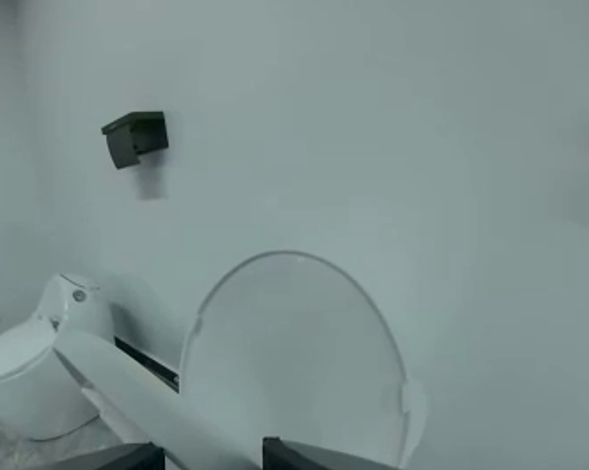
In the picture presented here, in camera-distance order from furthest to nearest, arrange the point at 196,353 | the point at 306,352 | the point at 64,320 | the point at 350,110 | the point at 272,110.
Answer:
the point at 64,320 > the point at 272,110 > the point at 350,110 > the point at 196,353 > the point at 306,352

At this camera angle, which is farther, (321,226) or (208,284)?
(208,284)

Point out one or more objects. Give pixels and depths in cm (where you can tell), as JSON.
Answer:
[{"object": "lid", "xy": [295, 360], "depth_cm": 28.5}, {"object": "seat", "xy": [157, 415]}]

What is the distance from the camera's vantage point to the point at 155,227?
77.8 cm

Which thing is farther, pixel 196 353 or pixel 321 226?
pixel 321 226

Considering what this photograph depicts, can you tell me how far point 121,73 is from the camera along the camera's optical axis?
26.79 inches

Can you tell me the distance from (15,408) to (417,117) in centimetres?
135.2

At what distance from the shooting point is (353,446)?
250 mm

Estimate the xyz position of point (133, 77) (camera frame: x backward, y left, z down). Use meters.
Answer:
(-0.666, 0.413, -0.483)

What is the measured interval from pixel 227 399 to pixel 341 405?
17.2 centimetres

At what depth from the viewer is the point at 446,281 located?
1.539 ft

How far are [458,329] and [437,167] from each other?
0.278m

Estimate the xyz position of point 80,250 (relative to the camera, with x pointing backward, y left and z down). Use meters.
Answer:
(-1.066, 1.039, 0.021)

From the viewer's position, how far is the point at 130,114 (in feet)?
1.908

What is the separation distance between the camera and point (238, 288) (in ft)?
1.039

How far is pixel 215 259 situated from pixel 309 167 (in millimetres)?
347

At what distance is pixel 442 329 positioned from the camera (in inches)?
19.07

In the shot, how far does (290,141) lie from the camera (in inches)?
21.44
